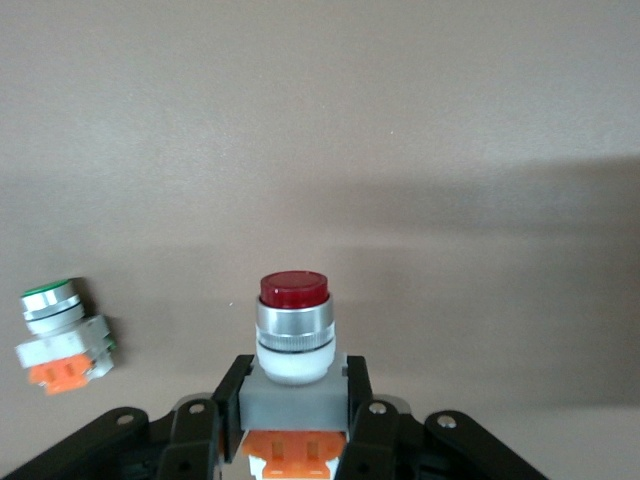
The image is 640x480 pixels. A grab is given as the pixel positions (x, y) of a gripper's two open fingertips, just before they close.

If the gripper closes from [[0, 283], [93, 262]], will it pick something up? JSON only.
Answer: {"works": false, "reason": "slips"}

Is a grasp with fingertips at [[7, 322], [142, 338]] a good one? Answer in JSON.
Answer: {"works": true}

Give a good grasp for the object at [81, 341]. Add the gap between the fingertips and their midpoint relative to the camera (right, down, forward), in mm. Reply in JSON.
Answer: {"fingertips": [[10, 347], [130, 312]], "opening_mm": 80, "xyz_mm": [-159, 54, 242]}

